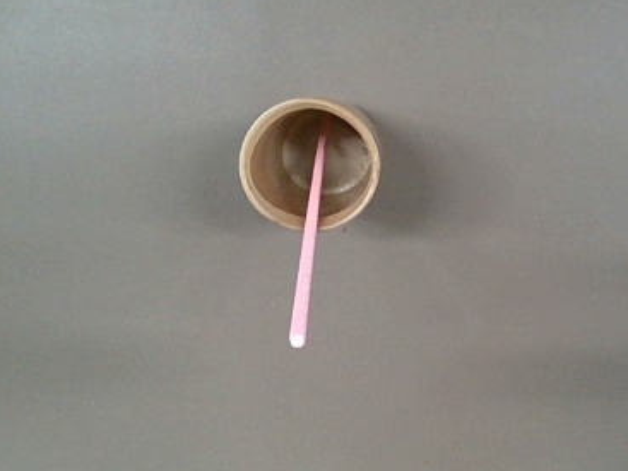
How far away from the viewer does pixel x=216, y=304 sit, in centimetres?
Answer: 55.6
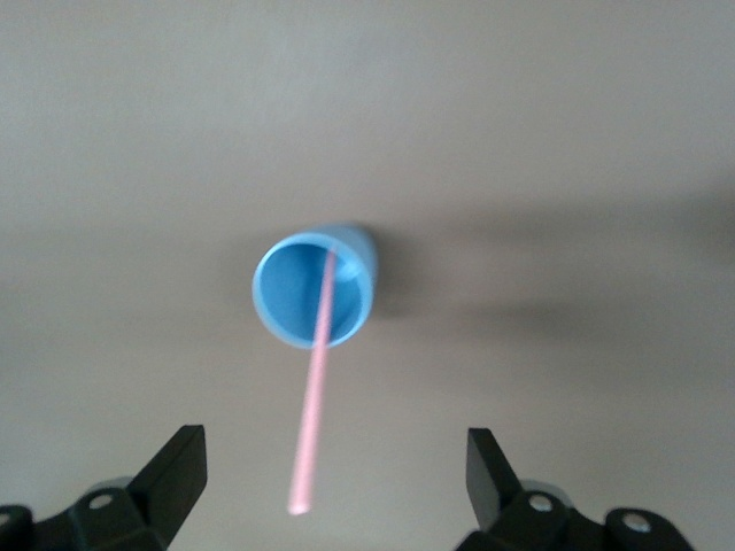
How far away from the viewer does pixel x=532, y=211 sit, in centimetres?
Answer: 35.9
